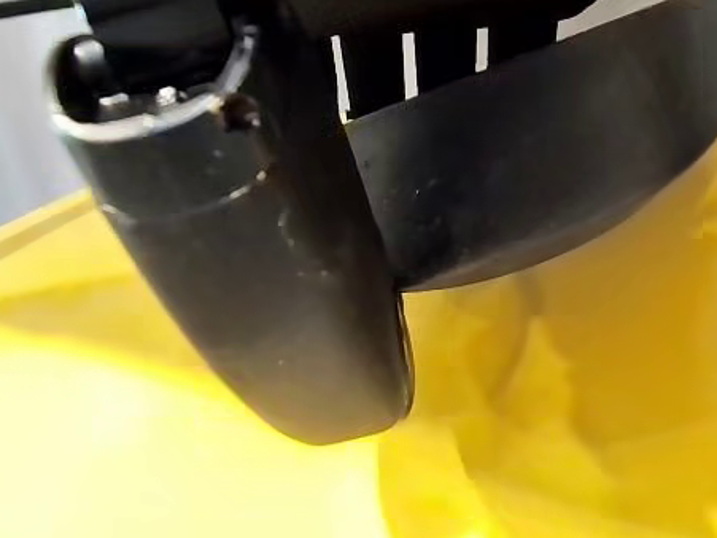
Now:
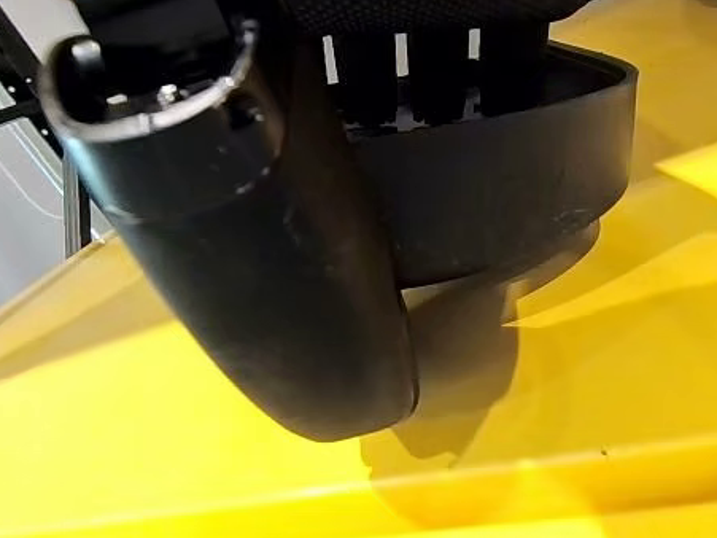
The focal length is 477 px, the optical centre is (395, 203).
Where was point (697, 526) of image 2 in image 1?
out of view
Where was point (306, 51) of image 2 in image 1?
on the gripper
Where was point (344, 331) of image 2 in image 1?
on the gripper
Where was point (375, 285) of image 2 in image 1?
on the gripper
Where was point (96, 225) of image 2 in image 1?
hidden
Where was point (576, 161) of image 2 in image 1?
moved
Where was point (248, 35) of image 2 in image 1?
on the gripper
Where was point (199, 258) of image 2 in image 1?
on the gripper
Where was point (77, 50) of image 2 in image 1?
on the gripper
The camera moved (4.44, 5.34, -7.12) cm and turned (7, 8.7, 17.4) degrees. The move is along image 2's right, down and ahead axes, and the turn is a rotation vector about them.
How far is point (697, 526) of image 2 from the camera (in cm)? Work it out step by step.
Same point in image 1: out of view, so can't triangulate
Estimated depth ≈ 7.5 cm
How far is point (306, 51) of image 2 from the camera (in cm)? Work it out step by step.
Same point in image 1: it moves with the camera, so can't triangulate
Estimated depth ≈ 6.0 cm
